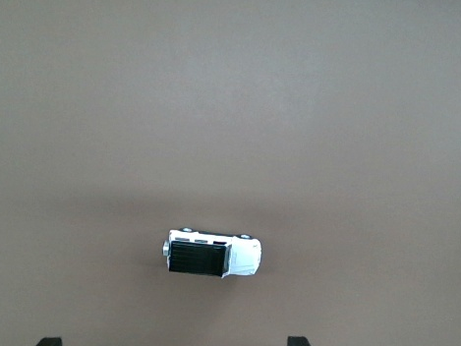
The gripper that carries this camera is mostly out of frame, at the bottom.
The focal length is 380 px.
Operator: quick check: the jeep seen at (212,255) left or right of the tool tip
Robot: right
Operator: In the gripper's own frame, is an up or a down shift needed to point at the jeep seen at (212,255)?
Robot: down
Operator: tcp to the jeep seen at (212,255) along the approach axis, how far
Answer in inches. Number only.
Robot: 12.8
